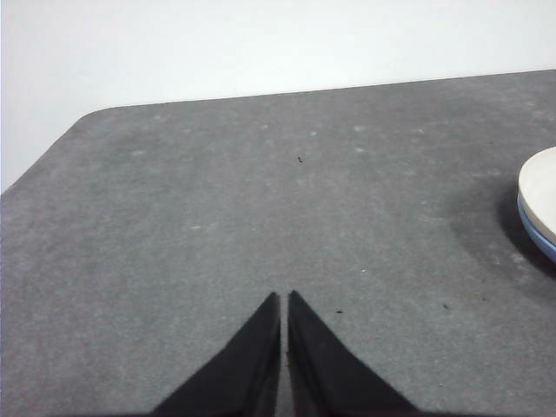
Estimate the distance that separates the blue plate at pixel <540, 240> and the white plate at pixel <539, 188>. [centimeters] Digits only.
7.5
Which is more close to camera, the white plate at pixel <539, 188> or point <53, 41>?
white plate at pixel <539, 188>
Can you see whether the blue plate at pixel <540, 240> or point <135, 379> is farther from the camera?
blue plate at pixel <540, 240>
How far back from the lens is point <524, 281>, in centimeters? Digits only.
28.6
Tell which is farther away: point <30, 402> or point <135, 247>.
point <135, 247>
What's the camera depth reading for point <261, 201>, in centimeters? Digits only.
40.1
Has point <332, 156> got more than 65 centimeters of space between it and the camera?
No
